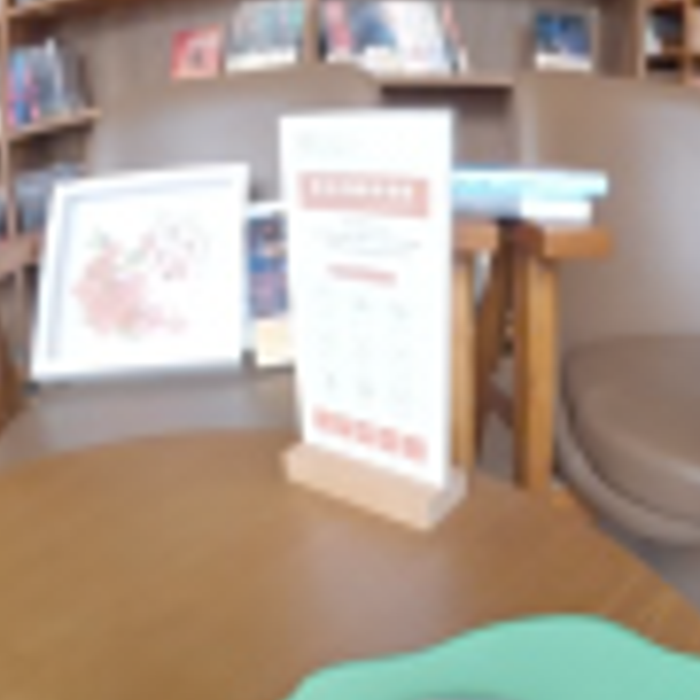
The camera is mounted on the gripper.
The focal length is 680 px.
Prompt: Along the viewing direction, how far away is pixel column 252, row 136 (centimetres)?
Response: It's 97.5 cm away.

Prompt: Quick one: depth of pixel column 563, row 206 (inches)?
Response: 26.3 in from the camera.

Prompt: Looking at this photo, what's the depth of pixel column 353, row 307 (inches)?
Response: Maybe 14.3 in.

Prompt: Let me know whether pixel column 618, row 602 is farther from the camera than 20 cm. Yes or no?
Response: yes

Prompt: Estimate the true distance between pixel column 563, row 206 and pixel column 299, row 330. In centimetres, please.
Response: Around 38.9 cm, point to point.

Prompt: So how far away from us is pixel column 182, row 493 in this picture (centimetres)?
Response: Looks like 41.5 cm.

